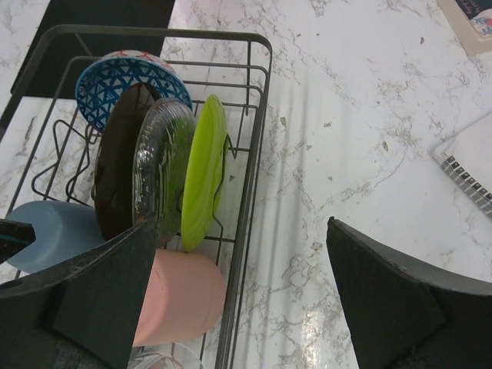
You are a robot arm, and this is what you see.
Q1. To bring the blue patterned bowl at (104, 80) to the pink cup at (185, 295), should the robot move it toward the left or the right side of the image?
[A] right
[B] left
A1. A

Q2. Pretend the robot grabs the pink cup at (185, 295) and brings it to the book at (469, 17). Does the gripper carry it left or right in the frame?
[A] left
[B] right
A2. B

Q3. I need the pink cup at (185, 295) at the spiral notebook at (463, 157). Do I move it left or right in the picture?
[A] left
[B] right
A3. B

